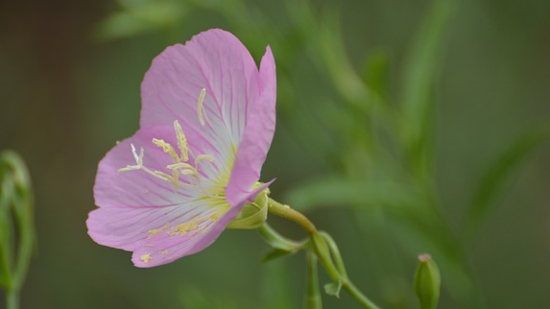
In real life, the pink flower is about 4.6 centimeters long.
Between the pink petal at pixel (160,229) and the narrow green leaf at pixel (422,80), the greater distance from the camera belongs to the narrow green leaf.
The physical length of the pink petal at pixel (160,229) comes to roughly 3.4 centimeters.
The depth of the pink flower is 27.2 centimeters.
